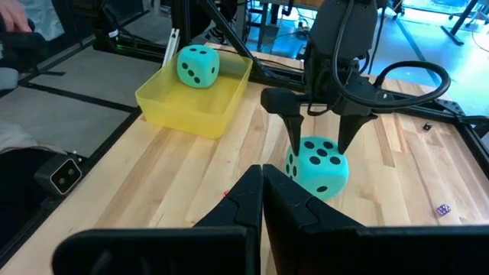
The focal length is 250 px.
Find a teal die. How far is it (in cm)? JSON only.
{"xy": [316, 170], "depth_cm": 36.6}
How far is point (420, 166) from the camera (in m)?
0.499
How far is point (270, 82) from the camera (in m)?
0.669
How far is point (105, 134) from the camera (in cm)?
171.0
